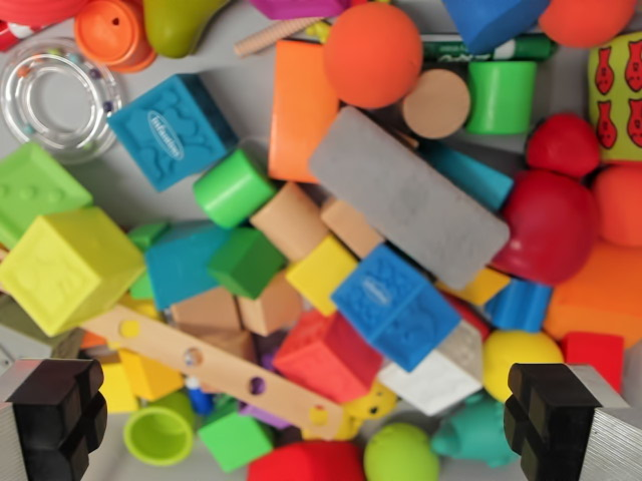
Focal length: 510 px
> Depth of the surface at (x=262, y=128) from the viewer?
Around 36.7 cm.
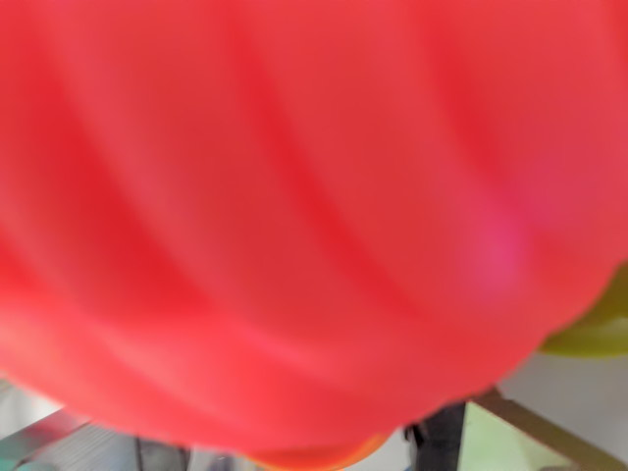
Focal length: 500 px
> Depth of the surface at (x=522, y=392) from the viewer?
Around 12.5 cm.
